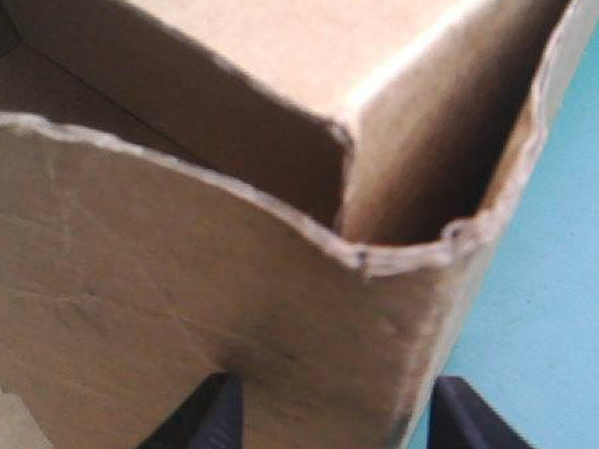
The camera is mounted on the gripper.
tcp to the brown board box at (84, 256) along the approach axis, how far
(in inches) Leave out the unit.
0.2
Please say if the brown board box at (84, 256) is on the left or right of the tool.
left
